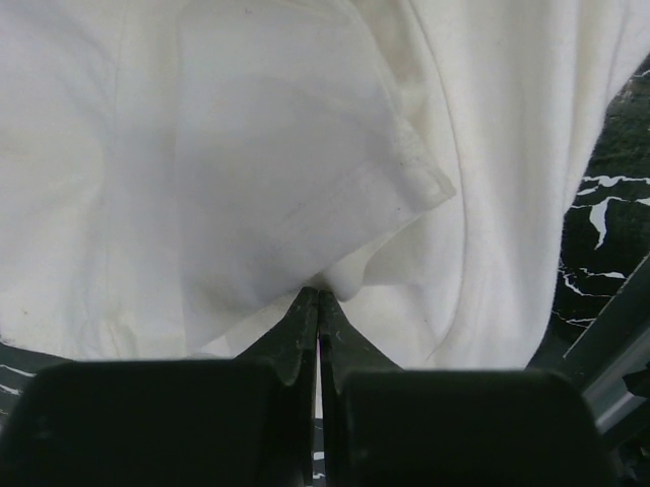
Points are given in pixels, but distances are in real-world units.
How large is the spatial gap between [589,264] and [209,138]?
0.156 m

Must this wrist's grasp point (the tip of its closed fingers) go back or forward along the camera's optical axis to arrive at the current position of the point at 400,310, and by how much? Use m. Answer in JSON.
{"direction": "forward", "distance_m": 0.021}

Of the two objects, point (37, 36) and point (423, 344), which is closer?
point (37, 36)

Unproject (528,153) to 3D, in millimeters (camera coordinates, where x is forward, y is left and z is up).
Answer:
(122, -63, 29)

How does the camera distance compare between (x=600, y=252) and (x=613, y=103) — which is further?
(x=600, y=252)

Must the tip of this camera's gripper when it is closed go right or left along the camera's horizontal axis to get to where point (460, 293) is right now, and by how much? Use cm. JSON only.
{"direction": "right", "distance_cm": 5.6}

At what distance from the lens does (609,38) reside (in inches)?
3.99

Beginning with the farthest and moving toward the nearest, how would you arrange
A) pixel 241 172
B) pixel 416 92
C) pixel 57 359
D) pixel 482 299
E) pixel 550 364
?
pixel 57 359, pixel 550 364, pixel 482 299, pixel 241 172, pixel 416 92

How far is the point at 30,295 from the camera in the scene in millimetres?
211

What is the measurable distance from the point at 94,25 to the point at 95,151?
1.93 inches

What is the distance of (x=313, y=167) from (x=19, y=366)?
1.066ft

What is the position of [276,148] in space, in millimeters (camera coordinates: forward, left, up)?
(130, 16, 32)

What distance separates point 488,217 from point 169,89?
0.116 metres

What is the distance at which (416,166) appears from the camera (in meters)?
0.126

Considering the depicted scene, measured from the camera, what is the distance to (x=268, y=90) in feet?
0.388

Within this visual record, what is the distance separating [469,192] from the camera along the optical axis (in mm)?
134

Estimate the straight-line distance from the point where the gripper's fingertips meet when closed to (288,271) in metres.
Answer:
0.016

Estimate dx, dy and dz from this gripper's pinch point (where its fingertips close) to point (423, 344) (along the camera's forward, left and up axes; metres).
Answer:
(0.030, -0.046, -0.025)

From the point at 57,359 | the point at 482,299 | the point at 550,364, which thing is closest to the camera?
the point at 482,299

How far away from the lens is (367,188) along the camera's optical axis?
132 mm

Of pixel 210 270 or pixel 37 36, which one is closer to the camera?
pixel 37 36

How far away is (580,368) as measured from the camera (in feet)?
0.673

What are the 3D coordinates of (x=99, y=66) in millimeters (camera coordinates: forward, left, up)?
(127, 74, 59)

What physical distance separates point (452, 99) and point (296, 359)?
0.285 ft

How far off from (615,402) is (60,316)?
1.020 ft

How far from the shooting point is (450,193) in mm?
131

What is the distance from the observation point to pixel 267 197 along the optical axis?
14.1cm
